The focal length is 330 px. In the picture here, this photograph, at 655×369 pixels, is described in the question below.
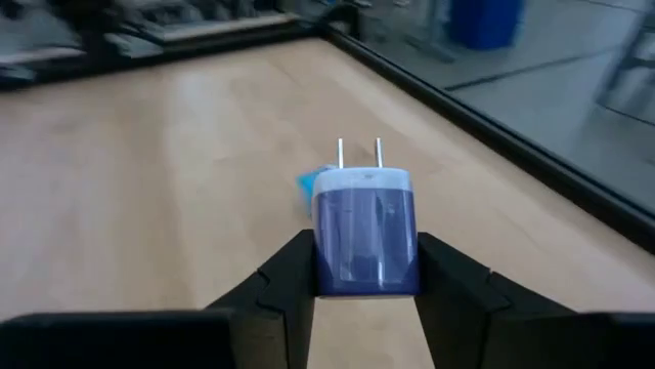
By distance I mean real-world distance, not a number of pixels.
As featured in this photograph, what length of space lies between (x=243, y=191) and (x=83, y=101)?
0.31 meters

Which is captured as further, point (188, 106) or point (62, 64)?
point (62, 64)

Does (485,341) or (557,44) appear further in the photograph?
(557,44)

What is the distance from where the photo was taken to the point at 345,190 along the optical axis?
0.288ft

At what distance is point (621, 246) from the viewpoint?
24.1 centimetres

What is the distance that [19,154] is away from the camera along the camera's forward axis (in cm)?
35.2

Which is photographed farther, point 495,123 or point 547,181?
point 495,123

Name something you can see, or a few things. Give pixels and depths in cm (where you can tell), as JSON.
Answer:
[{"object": "small white plug adapter", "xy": [365, 231], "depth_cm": 8.5}, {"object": "prongs", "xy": [341, 155]}]

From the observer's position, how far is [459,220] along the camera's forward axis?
26.5cm

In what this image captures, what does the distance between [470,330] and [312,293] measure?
0.04 meters

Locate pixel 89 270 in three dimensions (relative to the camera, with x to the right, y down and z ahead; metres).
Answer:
(-0.172, 0.059, 0.237)

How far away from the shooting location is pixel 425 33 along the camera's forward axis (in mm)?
3041

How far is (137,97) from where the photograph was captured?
1.467ft

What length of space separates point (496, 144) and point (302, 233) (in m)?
0.29

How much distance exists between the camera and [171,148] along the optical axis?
35.4 centimetres

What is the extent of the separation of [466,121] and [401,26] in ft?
11.32

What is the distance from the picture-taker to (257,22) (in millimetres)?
654

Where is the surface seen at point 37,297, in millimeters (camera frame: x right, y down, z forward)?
(-195, 73, 221)
